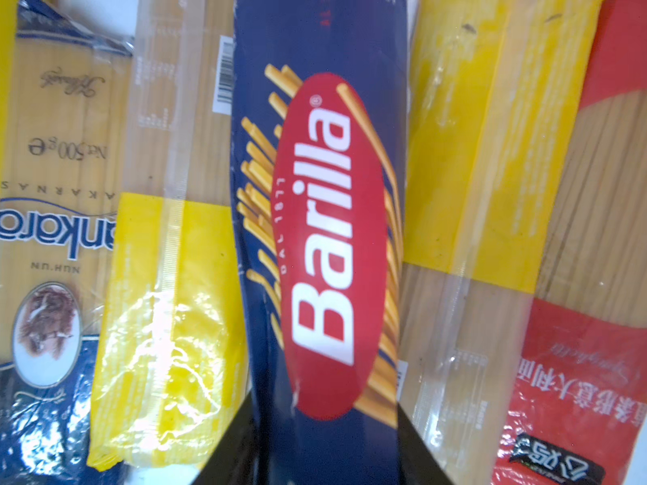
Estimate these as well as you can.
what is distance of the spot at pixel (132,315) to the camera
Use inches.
Looking through the camera, the spot at pixel (132,315) is about 5.7 inches away.
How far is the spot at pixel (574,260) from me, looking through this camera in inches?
The scene depth at the spot at pixel (574,260) is 5.5 inches.
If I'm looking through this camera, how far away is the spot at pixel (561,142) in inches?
Measured from the camera, the spot at pixel (561,142) is 5.3 inches away.
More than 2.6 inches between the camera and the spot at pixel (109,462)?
yes
